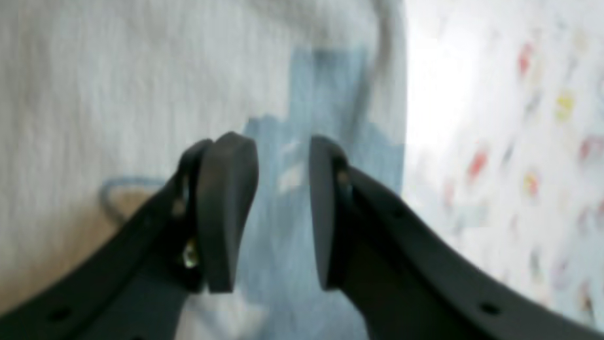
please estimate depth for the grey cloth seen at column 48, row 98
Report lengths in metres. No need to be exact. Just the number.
0.15
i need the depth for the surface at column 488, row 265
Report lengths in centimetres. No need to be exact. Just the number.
20
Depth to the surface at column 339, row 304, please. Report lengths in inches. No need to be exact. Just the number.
7
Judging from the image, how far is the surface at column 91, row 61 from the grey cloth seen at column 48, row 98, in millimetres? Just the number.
26
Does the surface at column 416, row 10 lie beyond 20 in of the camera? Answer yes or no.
no
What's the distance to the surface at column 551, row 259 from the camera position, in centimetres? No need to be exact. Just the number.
21
